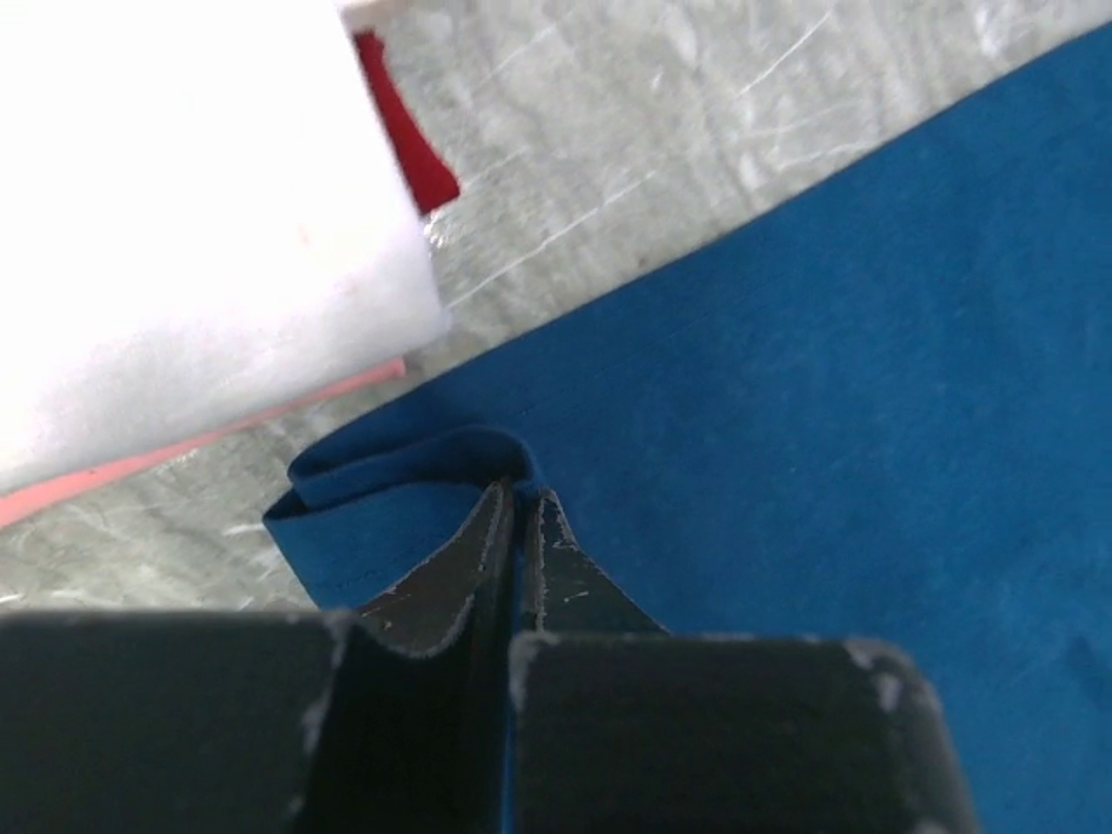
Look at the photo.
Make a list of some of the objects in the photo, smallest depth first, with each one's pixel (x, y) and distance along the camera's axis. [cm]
white cloth: [209, 219], 8.0 cm
red cloth: [431, 185], 13.4 cm

